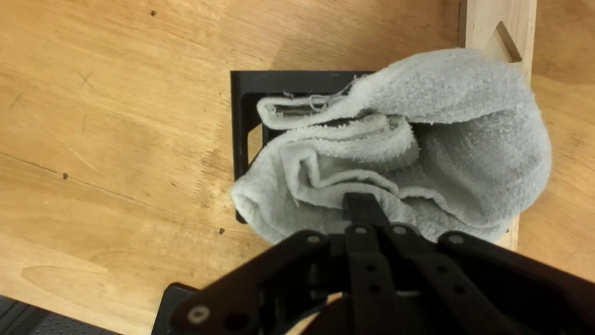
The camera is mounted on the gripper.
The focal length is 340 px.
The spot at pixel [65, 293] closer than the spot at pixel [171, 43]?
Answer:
Nope.
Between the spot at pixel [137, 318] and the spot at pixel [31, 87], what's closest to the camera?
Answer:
spot at pixel [31, 87]
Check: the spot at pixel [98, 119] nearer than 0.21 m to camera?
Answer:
Nope.
